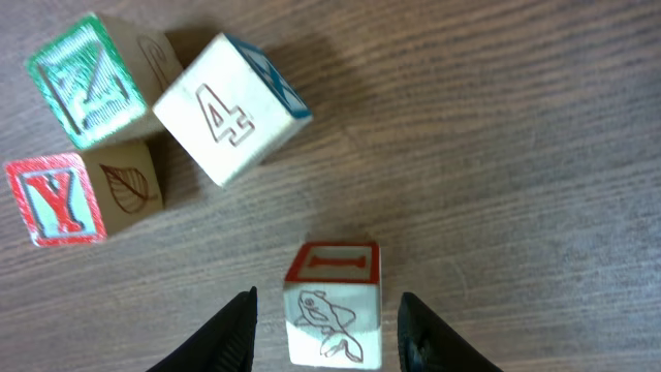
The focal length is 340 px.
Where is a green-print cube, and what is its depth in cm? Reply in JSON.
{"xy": [104, 70], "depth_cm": 9.3}
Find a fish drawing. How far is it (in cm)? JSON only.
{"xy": [322, 315], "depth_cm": 10.1}
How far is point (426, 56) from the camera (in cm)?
10.7
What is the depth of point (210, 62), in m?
0.088
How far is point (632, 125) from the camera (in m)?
0.103
